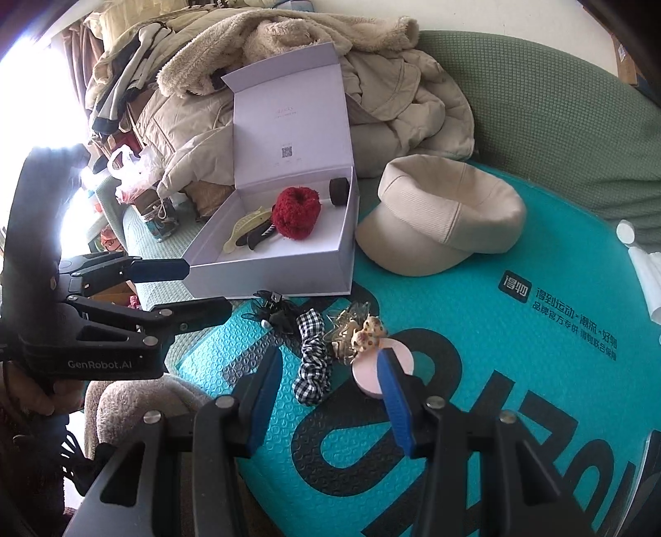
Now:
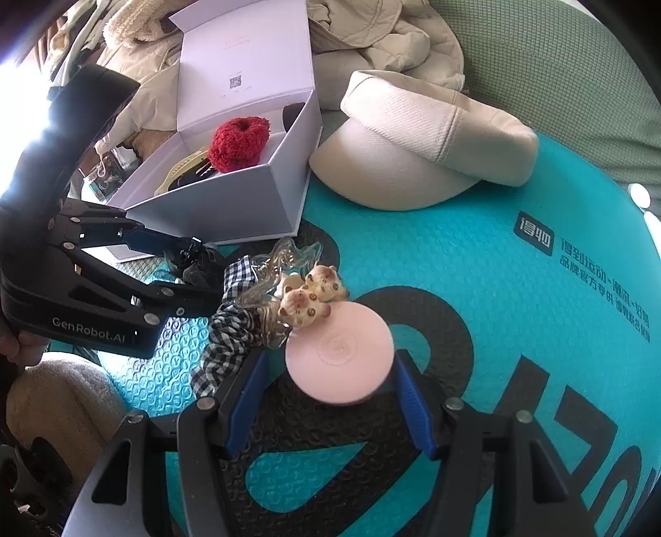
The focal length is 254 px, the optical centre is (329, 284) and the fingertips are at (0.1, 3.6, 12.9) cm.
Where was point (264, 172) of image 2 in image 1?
[332, 255]
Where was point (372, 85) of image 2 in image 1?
[402, 185]
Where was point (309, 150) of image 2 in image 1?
[353, 225]
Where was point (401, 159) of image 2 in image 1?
[419, 242]
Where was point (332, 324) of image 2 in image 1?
[379, 350]
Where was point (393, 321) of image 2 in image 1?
[413, 349]
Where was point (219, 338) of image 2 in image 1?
[311, 359]
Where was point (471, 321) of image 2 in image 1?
[461, 349]
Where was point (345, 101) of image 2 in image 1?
[382, 195]
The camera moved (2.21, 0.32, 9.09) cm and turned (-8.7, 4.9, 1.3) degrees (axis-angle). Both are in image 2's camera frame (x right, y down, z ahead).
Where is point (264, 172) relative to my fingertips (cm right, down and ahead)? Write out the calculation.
In image 1: (332, 255)
Lens distortion: too large to triangulate
Estimated depth ≈ 13.4 cm
Right of the camera ≈ -3.8 cm
Down from the camera ≈ -6.5 cm
Offset = (right, down, depth) - fingertips = (-3.8, -6.5, 13.4) - (0.1, 3.6, 12.9) = (-3.9, -10.1, 0.5) cm
Would closing now pinch that exact spot? no
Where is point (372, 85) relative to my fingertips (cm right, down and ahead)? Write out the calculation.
In image 1: (402, 185)
Lens distortion: too large to triangulate
Estimated depth ≈ 14.2 cm
Right of the camera ≈ 3.2 cm
Down from the camera ≈ -14.7 cm
Offset = (right, down, depth) - fingertips = (3.2, -14.7, 14.2) - (0.1, 3.6, 12.9) = (3.1, -18.3, 1.3) cm
Would closing now pinch that exact spot? no
